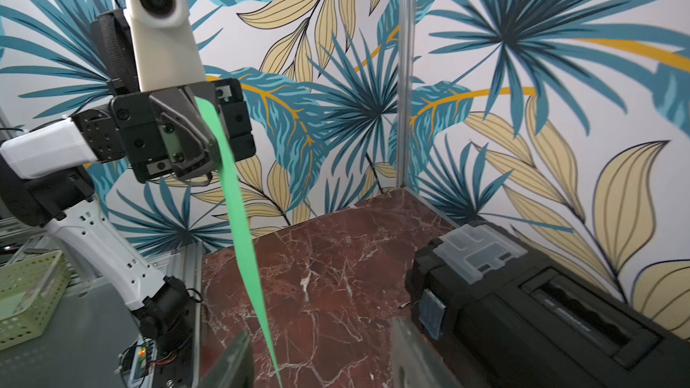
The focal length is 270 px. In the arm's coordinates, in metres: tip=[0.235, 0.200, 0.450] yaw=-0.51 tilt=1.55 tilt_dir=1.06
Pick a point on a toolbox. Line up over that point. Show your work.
Toolbox: pixel (547, 317)
Spot straight below the gripper: below the image
Gap right in the image ≈ 0.280 m
Gap up in the image ≈ 0.179 m
Image right, in the arm's axes = (cos(yaw), sin(yaw)) = (cos(-0.51), sin(-0.51)) = (0.873, -0.488)
Image up, in the arm's axes = (-sin(yaw), cos(yaw)) = (0.488, 0.873)
Move = gap right × image right + gap up × image up = 0.280 × (0.873, -0.488) + 0.179 × (0.488, 0.873) = (0.332, 0.020) m
Target = tip + move = (0.235, 0.200) + (0.332, 0.020) = (0.567, 0.220) m
Distance to move = √(0.332² + 0.020²) = 0.333 m
Lined up to begin with (within 0.02 m)? 0.333 ≥ 0.02, so no
